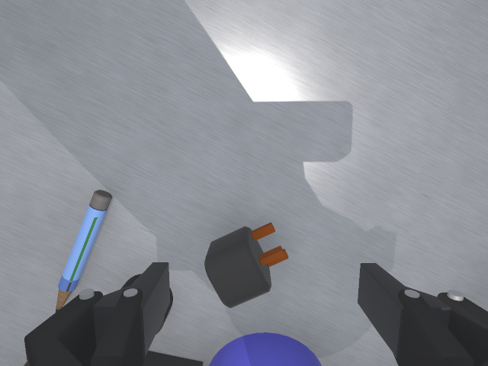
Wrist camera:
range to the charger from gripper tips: 4.3 centimeters
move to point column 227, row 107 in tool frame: 2.0 centimeters to the left; 8.6 centimeters up; 8.2 centimeters forward
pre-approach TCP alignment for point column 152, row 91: 7.2 centimeters to the left; 9.6 centimeters up
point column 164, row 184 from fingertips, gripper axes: 6.7 centimeters to the left; 3.2 centimeters up; 8.5 centimeters forward
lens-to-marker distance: 20.8 centimeters
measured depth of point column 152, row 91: 19.7 centimeters
